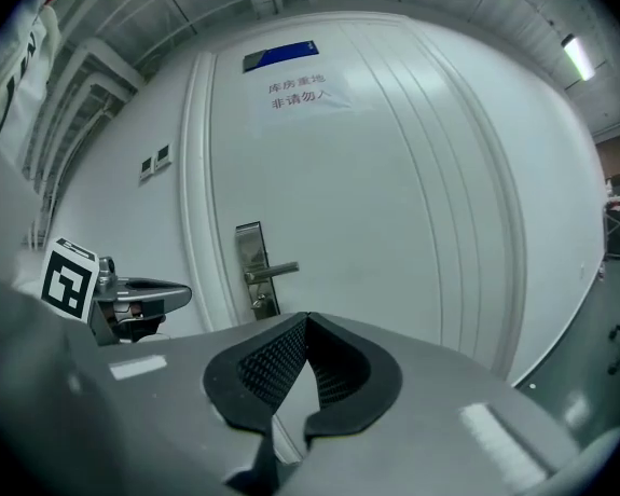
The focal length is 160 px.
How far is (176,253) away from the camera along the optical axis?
16.95 inches

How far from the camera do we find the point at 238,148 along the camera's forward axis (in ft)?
1.28

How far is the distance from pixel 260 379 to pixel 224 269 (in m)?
0.41

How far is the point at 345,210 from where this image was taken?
37.2 centimetres

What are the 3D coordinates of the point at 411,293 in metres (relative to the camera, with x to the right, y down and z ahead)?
(0.251, 0.116, 0.363)

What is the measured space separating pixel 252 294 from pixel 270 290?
1.95 inches

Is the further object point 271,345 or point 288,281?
point 288,281

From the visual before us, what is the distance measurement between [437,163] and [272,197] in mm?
449

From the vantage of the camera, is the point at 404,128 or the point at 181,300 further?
the point at 404,128

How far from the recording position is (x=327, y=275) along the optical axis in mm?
382

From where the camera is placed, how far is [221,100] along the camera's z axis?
0.39 meters

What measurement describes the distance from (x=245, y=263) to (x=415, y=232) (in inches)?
16.80

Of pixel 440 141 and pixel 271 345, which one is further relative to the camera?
pixel 440 141

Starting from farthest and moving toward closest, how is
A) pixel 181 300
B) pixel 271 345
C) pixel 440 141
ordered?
pixel 440 141, pixel 181 300, pixel 271 345

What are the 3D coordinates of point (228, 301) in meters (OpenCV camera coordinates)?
(-0.225, 0.148, 0.416)

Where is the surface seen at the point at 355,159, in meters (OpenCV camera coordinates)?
(0.112, -0.219, 0.363)

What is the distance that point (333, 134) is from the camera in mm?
365

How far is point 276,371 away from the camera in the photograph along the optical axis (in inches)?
2.97

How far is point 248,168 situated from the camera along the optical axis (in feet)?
1.28

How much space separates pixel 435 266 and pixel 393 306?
0.15m

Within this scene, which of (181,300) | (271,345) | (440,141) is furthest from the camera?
(440,141)

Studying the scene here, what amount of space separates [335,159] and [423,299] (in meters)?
0.42

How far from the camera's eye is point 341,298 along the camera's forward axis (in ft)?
1.25
